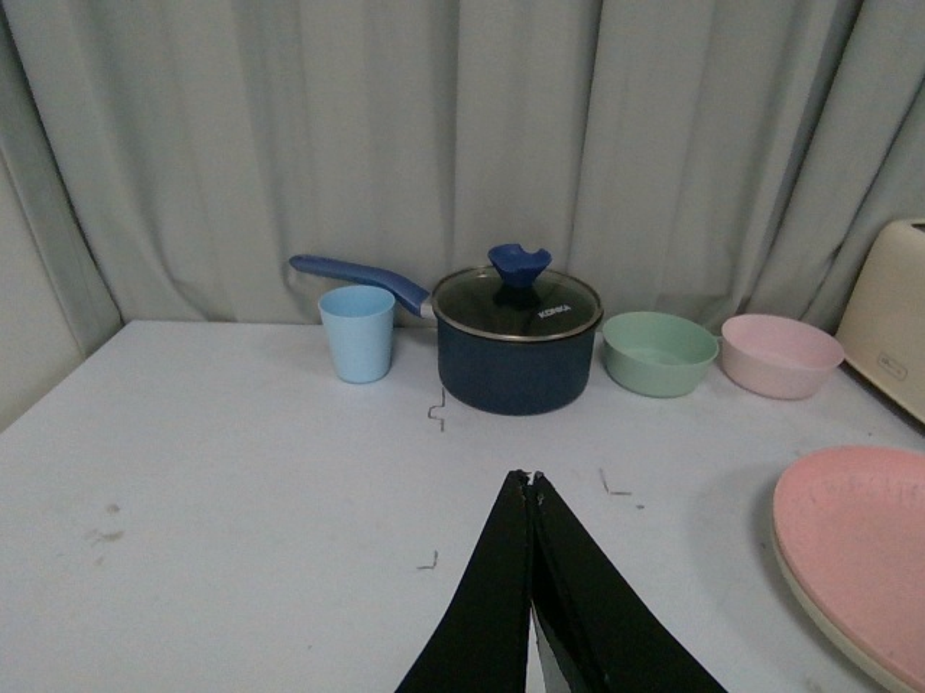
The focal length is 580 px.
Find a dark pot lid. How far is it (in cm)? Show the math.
Position in the image: (575, 303)
Endpoints: (432, 299), (602, 310)
Size in pixels = √((602 − 432)² + (310 − 299)²) = 170 px
Physical size ≈ 16.6 cm
Distance from the camera = focal length × physical size ÷ size in pixels = 580 × 16.6 ÷ 170 = 56.6 cm
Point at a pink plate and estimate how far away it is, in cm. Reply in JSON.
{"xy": [849, 504], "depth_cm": 45.0}
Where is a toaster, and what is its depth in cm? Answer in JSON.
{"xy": [882, 331], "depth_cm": 59.1}
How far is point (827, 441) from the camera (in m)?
0.544
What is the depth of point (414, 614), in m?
0.378
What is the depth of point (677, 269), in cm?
65.1
